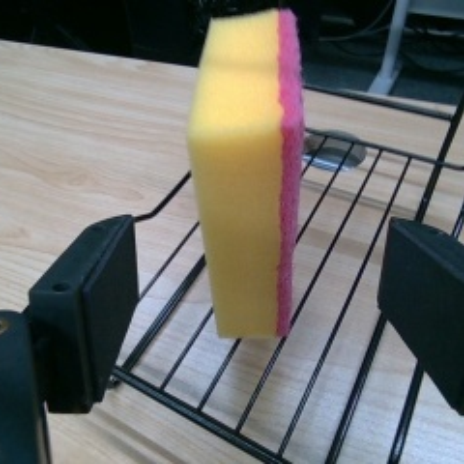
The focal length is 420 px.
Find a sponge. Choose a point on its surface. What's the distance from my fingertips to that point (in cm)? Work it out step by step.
Where the fingertips would meet: pixel (258, 256), depth ≈ 11.2 cm
Sponge: pixel (244, 136), depth ≈ 10.5 cm
Forward = object depth − fingertip depth = 10.5 − 11.2 = -0.7 cm
Right of the fingertips ≈ -0.4 cm
Down from the fingertips ≈ -3.0 cm
Straight-line distance = √(forward² + right² + down²) = √((-0.7)² + (-0.4)² + (-3.0)²) = 3.1 cm
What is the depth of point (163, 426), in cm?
19.6
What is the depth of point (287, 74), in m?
0.117
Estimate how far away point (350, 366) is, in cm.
20.7
